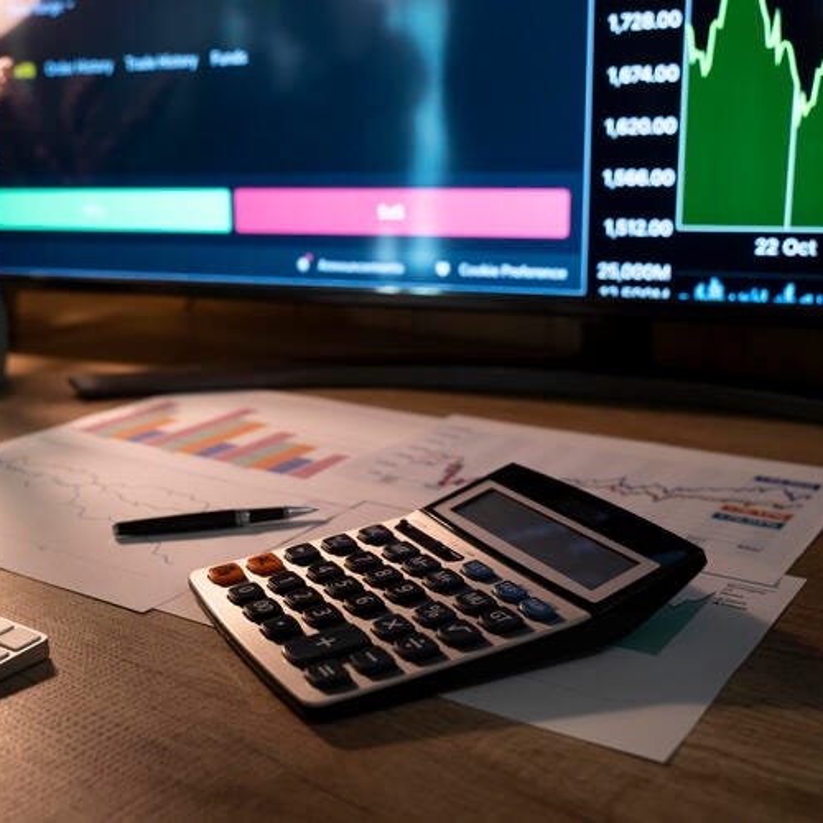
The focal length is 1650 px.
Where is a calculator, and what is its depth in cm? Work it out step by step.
Pixel: (446, 593)
Opposite edges: (224, 632), (698, 548)
Span in the image = √((698 − 224)² + (632 − 548)²) = 481 px
Real span ≈ 20.8 cm
Depth = focal length × real span / span in the image = 1650 × 20.8 / 481 = 71.4 cm
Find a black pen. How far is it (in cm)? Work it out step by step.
Pixel: (208, 520)
Opposite edges: (114, 529), (315, 509)
Span in the image = √((315 − 114)² + (529 − 509)²) = 202 px
Real span ≈ 10.2 cm
Depth = focal length × real span / span in the image = 1650 × 10.2 / 202 = 83.3 cm
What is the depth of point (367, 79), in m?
1.072
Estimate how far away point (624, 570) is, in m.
0.706
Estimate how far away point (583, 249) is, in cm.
102.9
